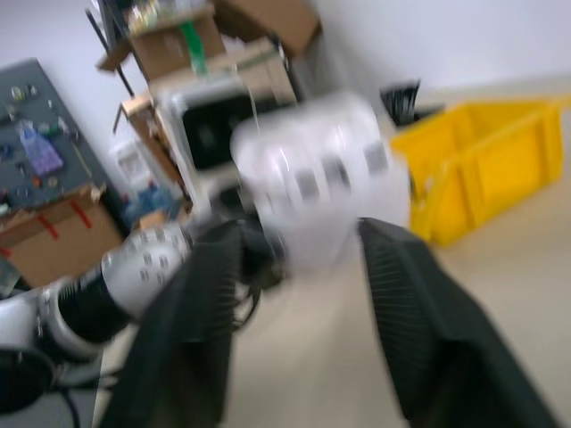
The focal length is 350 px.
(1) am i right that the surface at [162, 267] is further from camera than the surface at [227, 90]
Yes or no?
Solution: yes
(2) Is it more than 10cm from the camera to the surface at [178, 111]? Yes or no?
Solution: yes
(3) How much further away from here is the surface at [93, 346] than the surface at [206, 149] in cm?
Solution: around 8cm
